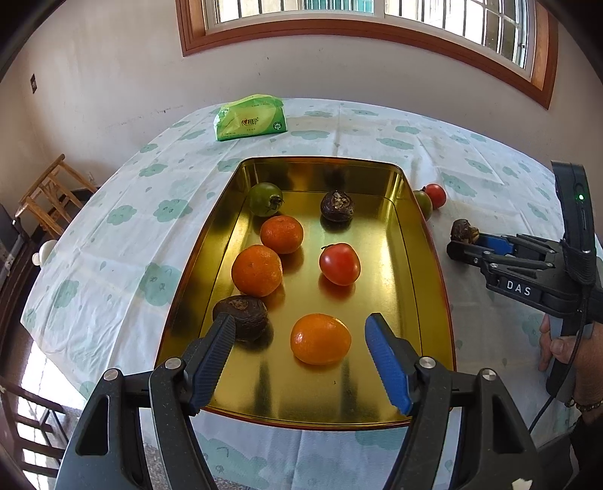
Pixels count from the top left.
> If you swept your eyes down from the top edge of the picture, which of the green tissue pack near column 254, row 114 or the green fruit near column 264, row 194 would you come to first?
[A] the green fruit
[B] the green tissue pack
[B] the green tissue pack
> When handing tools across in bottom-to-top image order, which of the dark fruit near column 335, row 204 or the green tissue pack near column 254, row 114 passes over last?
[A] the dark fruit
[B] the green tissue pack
[B] the green tissue pack
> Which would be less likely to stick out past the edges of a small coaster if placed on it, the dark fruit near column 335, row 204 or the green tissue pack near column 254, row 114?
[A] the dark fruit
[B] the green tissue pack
[A] the dark fruit
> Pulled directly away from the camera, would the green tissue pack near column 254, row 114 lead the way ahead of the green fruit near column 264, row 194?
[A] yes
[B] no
[A] yes
